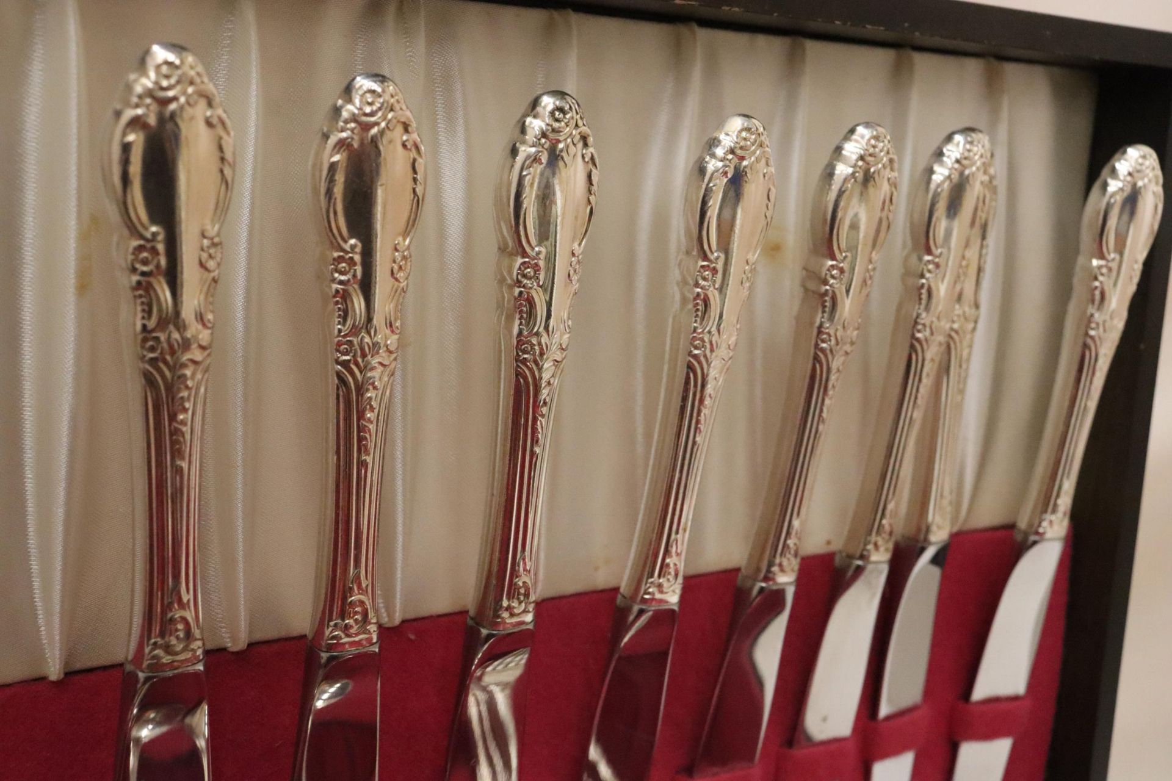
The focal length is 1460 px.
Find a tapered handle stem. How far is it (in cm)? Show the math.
Position in the image: (173, 320)
Opposite edges: (163, 671), (173, 48)
Size in the image = sqrt((173 - 163)**2 + (671 - 48)**2) = 623 px
Actual size ~ 9.8 cm
Distance from the camera = focal length * actual size / size in the image = 1460 * 9.8 / 623 = 23.0 cm
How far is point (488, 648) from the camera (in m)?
0.265
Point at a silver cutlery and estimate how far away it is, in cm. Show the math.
Position in the image: (893, 430)
Opposite edges: (823, 739), (964, 130)
Size in the image = sqrt((964 - 823)**2 + (739 - 130)**2) = 625 px
Actual size ~ 13.0 cm
Distance from the camera = focal length * actual size / size in the image = 1460 * 13.0 / 625 = 30.4 cm
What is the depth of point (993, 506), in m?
0.344
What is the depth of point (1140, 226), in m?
0.308
